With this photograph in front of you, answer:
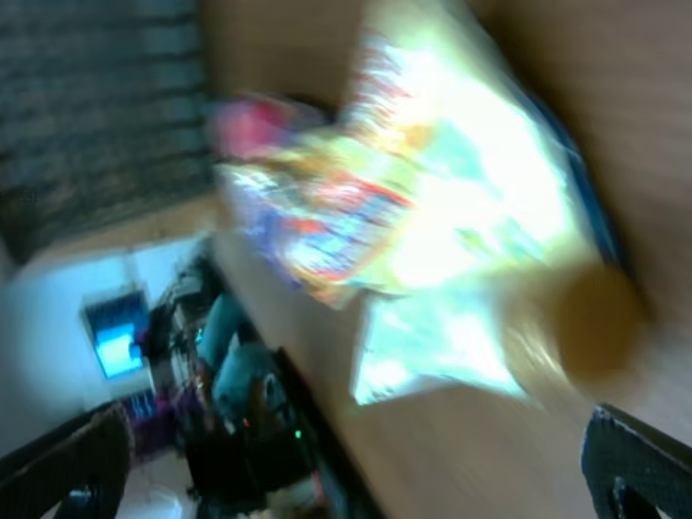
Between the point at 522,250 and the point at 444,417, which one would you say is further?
the point at 444,417

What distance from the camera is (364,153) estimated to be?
204 millimetres

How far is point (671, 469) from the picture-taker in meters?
0.068

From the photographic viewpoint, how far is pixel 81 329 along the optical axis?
11.641 ft

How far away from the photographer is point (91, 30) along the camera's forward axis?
45.9cm

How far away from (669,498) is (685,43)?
12.4 cm

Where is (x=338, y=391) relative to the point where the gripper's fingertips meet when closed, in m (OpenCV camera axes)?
(-0.010, 0.105, 0.401)

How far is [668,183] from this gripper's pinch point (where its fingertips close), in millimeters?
125

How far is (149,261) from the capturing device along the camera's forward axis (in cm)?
371.6

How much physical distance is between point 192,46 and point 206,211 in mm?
489

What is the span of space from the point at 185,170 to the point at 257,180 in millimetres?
279

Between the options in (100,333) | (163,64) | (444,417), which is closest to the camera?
(444,417)

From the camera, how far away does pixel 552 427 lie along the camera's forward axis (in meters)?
0.215

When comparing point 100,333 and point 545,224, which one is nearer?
point 545,224

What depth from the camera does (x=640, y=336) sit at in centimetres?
16.4

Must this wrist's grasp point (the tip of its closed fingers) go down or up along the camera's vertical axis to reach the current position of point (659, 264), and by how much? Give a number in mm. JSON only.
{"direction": "up", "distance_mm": 33}

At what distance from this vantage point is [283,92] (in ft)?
1.375

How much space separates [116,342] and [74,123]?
3.267 metres

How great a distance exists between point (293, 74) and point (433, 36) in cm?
24.4

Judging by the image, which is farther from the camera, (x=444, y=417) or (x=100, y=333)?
(x=100, y=333)

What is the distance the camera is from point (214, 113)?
1.849 ft

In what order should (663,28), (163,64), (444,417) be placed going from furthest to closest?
(163,64) → (444,417) → (663,28)

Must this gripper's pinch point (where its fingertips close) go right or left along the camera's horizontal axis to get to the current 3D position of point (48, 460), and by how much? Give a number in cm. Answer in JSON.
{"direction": "left", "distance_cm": 4.7}

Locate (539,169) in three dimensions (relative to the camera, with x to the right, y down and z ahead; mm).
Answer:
(70, -33, 167)

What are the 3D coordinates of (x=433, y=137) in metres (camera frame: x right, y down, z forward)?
(0.035, -0.049, 0.189)

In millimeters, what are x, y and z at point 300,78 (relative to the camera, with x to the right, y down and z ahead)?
(-36, -147, 378)

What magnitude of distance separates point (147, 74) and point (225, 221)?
0.347m
